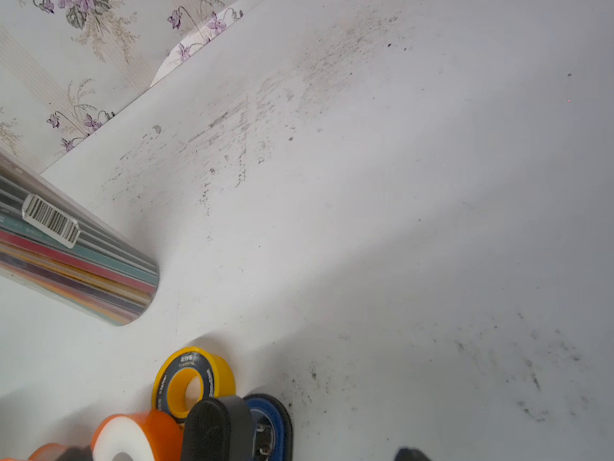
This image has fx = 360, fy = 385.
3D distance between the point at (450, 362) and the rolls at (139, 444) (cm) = 17.2
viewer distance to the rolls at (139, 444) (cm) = 18.2
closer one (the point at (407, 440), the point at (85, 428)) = point at (407, 440)
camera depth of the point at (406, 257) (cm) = 23.1
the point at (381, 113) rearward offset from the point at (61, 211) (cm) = 8.2
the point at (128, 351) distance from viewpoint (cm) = 26.7
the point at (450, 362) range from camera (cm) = 19.5
